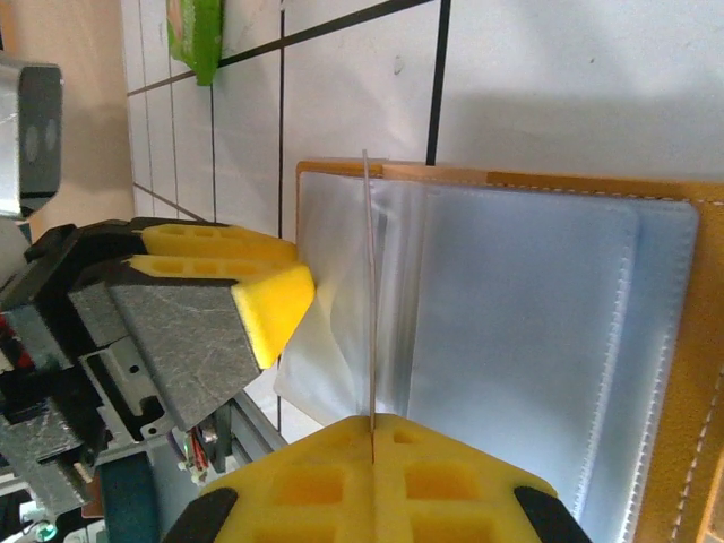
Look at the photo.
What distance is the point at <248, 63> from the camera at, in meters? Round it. 0.23 m
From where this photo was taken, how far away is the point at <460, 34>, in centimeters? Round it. 12 cm
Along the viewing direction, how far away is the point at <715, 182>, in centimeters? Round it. 7 cm
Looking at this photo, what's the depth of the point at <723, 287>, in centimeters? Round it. 7 cm
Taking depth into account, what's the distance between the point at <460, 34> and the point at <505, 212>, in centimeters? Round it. 5 cm
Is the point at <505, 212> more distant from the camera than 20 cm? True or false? false
